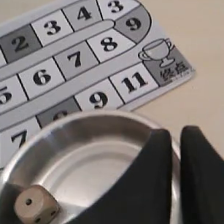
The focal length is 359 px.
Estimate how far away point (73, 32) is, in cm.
48.0
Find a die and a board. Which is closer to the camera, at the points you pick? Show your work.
Die: at (35, 207), depth ≈ 32.2 cm
Board: at (46, 71), depth ≈ 44.5 cm
Comparison: 32.2 < 44.5
Closer to the camera: die
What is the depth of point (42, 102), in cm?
41.9
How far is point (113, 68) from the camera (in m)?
0.442
